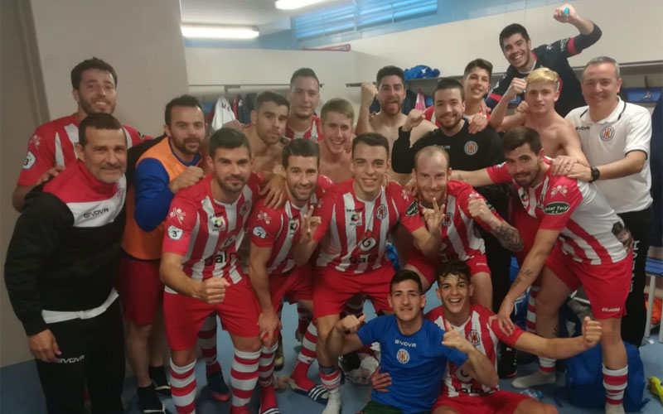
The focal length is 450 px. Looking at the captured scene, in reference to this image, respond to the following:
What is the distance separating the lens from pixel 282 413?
2588 mm

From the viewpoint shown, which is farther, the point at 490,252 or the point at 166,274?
the point at 490,252

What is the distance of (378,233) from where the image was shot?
253 cm

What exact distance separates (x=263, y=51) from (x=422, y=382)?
539 cm

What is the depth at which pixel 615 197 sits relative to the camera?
105 inches

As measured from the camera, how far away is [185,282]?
1946 mm

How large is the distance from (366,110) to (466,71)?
75cm

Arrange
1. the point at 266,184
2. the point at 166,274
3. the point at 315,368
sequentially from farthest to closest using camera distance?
the point at 315,368
the point at 266,184
the point at 166,274

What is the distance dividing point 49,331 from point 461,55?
488 cm

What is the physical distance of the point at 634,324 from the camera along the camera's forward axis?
264 cm

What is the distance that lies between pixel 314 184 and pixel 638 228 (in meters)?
1.92

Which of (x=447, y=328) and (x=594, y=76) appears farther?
(x=594, y=76)

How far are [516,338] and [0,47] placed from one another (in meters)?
3.32

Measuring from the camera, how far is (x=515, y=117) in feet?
9.24

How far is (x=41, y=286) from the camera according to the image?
2119 mm

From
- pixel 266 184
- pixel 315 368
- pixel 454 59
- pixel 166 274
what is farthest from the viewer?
pixel 454 59

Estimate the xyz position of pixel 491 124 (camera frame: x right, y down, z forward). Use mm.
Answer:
(1042, -538, 2914)

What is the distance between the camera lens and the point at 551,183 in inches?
90.1

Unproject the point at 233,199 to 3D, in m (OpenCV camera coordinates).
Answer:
(-0.50, -0.04, 2.28)

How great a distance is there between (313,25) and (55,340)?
7787 mm

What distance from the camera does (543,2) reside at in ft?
14.2

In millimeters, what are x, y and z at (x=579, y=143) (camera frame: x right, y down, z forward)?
(1470, -375, 2643)

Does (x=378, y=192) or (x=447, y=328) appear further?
(x=378, y=192)
